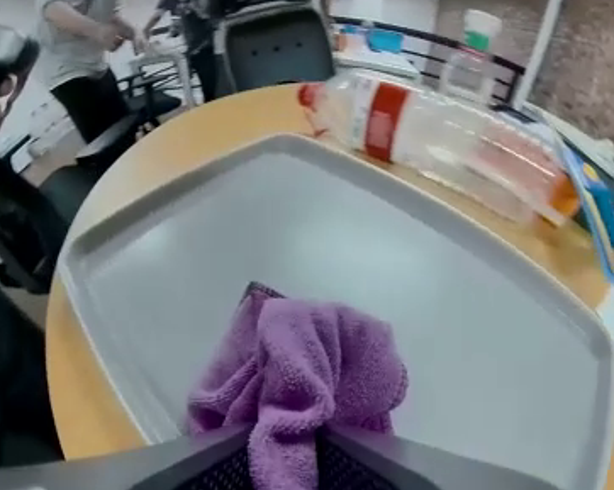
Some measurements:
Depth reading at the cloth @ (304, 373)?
Roughly 0.089 m
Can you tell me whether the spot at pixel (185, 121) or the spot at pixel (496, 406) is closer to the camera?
The spot at pixel (496, 406)
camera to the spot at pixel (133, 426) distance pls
Roughly 0.102 m
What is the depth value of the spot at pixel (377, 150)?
Roughly 0.311 m
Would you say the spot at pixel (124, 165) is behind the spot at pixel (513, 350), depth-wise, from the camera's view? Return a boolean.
True
